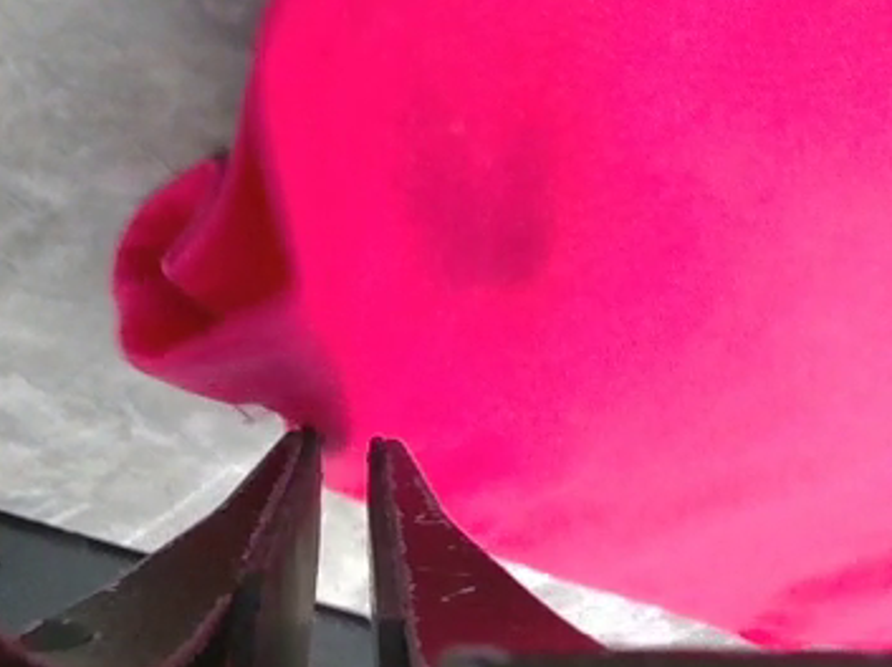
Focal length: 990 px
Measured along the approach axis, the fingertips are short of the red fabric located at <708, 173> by 4 cm.
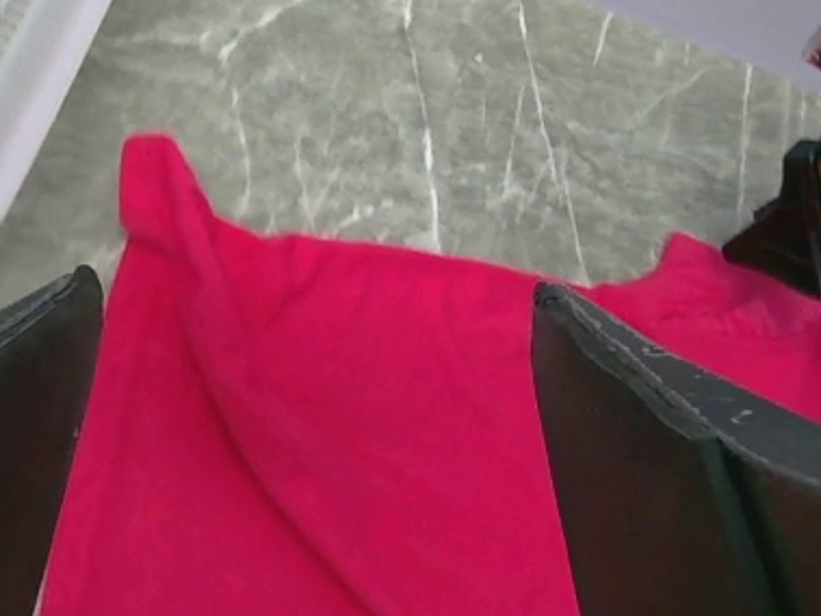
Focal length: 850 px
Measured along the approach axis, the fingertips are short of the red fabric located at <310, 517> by 6 cm.
